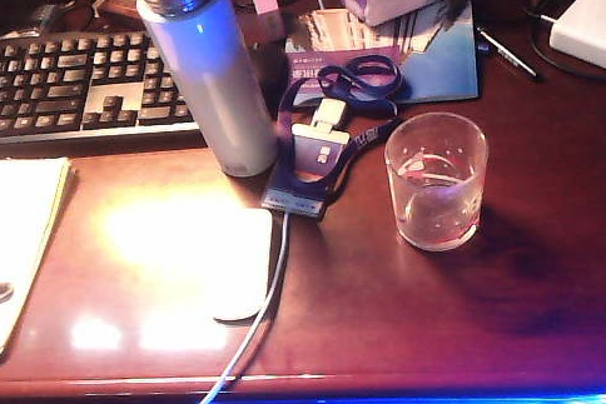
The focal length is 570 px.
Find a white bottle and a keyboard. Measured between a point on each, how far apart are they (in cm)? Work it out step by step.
White bottle: pixel (208, 74), depth ≈ 46.0 cm
Keyboard: pixel (61, 84), depth ≈ 62.0 cm
Gap in the image plane ≈ 20.7 cm
Depth gap = 62.0 − 46.0 = 16.0 cm
Total distance = √(gap in the image plane² + depth gap²) = √(20.7² + 16.0²) = 26.2 cm
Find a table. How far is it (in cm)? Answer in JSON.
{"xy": [556, 294], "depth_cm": 46.2}
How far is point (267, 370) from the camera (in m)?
0.46
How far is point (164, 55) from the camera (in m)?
0.45
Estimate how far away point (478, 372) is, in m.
0.44
